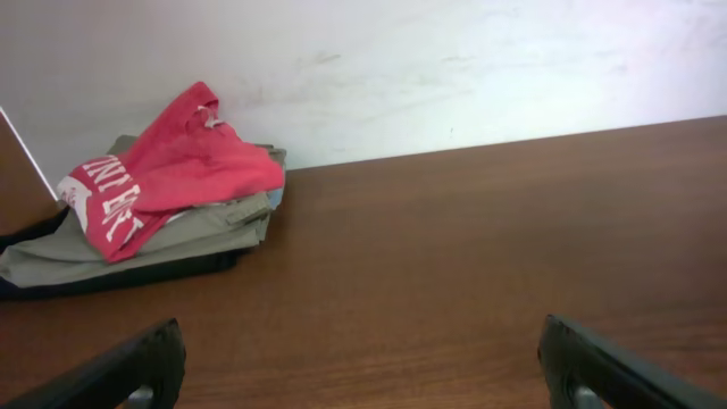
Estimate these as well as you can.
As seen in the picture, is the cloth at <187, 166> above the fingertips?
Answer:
Yes.
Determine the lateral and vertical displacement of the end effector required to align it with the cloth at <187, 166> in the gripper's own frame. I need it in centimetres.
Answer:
Shift 21.5 centimetres to the left and 8.2 centimetres down.
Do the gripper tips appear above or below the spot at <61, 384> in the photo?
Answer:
In the photo, the gripper tips are above the spot at <61, 384>.
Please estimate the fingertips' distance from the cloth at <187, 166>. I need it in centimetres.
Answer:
The gap is 41.8 centimetres.
